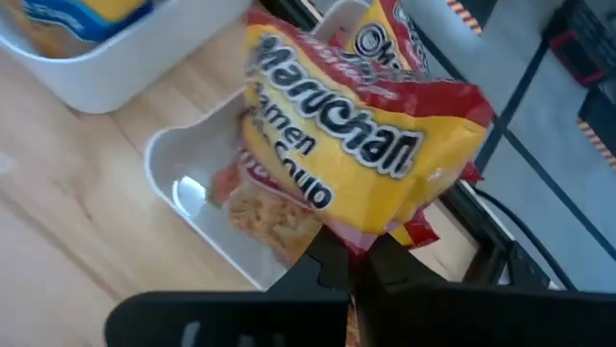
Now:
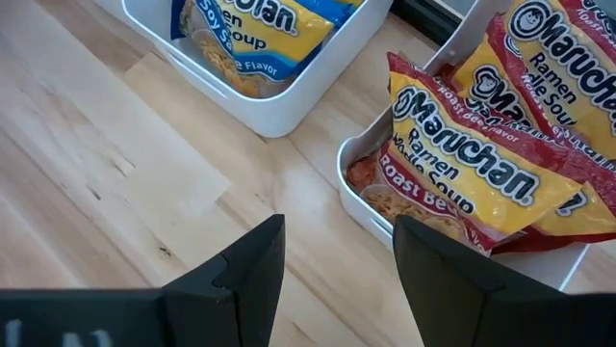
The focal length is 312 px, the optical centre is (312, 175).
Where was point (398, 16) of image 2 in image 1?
[265, 8]
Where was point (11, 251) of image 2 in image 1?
out of view
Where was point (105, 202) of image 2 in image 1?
out of view
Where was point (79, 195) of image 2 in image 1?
out of view
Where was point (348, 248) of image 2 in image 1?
[174, 252]
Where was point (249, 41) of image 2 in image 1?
out of view
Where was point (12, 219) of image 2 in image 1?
out of view
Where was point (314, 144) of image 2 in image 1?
[146, 129]
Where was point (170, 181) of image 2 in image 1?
out of view
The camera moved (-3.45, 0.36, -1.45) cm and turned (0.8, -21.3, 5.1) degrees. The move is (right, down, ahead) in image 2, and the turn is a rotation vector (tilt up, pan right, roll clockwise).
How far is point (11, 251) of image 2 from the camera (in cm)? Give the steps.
In image 1: out of view, so can't triangulate
Estimated depth ≈ 24.2 cm
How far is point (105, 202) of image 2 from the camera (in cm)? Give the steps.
In image 1: out of view, so can't triangulate
Estimated depth ≈ 25.4 cm
